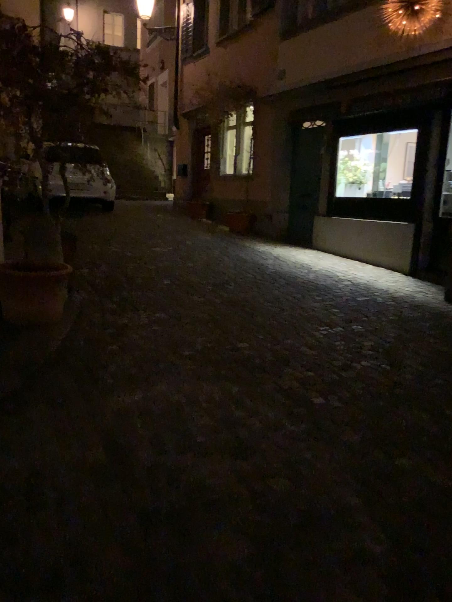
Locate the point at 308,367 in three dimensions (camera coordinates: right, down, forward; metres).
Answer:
(0.58, 0.50, 3.46)

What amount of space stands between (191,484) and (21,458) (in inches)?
30.8

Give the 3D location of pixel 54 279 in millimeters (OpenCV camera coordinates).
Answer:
(-1306, -111, 3818)

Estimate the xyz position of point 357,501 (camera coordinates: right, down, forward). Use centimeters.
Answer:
(55, 86, 208)

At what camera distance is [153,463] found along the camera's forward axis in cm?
230

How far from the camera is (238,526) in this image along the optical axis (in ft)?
6.24

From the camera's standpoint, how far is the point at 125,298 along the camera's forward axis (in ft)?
15.8

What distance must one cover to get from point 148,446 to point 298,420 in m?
0.85

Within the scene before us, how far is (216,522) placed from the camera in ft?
6.32

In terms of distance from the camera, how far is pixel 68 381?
122 inches

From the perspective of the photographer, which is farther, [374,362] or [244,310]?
[244,310]

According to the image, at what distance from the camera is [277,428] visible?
2662 mm

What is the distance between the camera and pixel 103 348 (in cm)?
366

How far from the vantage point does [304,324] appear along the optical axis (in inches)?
169

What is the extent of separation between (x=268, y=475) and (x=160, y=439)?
0.58 meters

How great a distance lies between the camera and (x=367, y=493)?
2.13 metres

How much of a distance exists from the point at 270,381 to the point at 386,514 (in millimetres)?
1303

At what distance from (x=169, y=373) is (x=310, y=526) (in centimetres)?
156

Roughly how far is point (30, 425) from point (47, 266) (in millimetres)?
1569

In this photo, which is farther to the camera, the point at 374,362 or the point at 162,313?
the point at 162,313
